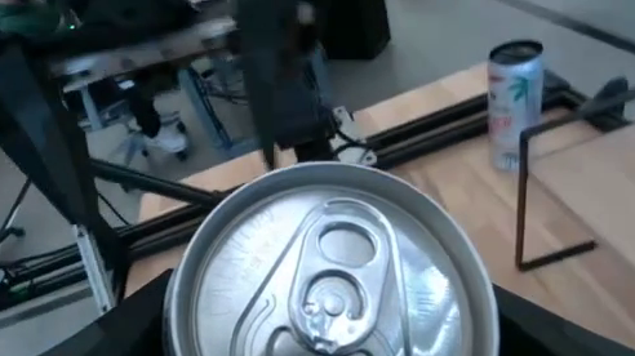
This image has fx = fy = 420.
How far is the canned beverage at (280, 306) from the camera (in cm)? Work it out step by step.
Real size ≈ 6.0 cm
Endpoints: (165, 306), (494, 306)
Size in the image = 494 - 165 = 329 px
Depth = focal length · real size / size in the image = 420 · 6.0 / 329 = 7.7 cm
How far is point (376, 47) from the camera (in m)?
2.71
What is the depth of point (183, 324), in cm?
7.4
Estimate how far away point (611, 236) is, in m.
0.29
